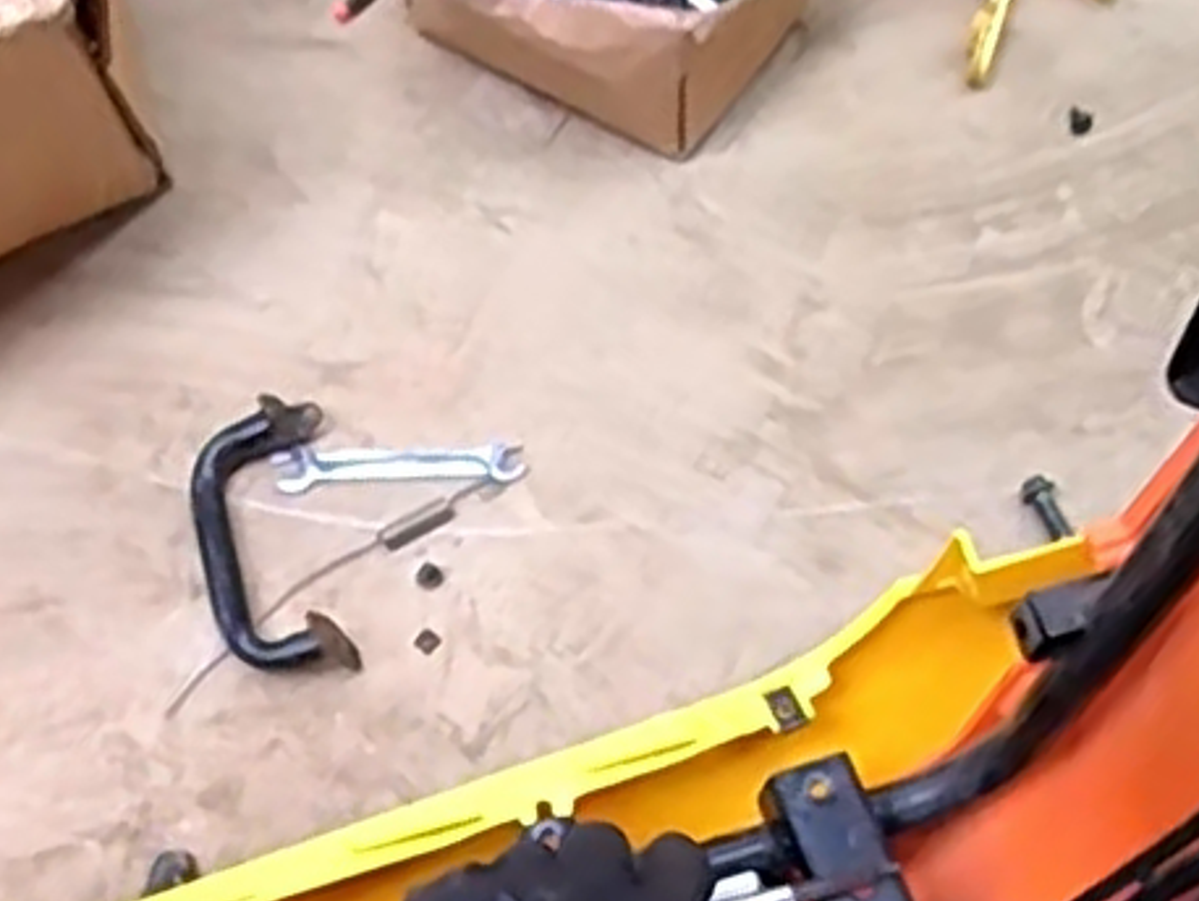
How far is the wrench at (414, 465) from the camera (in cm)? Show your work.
Opposite edges: (274, 470), (525, 459)
True span across the line of sight ≈ 13.3 cm
Span in the image = √((525 - 274)² + (470 - 459)²) = 251 px
Focal length ≈ 1470 px
Distance = focal length · true span / span in the image = 1470 · 13.3 / 251 = 77.9 cm
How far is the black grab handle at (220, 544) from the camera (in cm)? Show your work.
Opposite edges: (264, 395), (307, 669)
True span across the line of sight ≈ 14.3 cm
Span in the image = √((307 - 264)² + (669 - 395)²) = 277 px
Distance = focal length · true span / span in the image = 1470 · 14.3 / 277 = 75.9 cm
